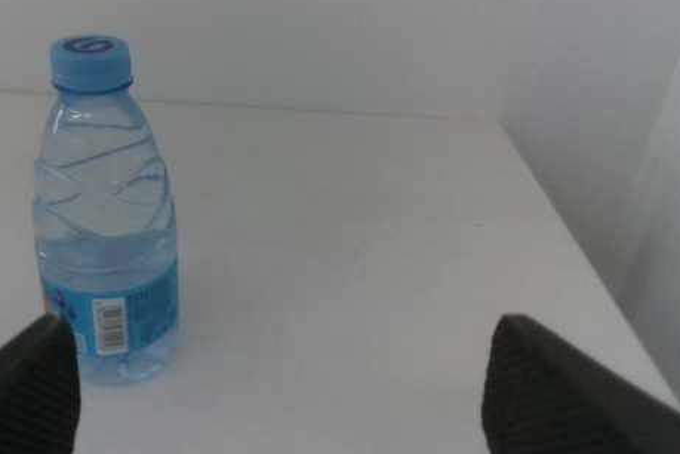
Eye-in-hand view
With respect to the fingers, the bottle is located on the left.
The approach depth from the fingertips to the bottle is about 167 mm.
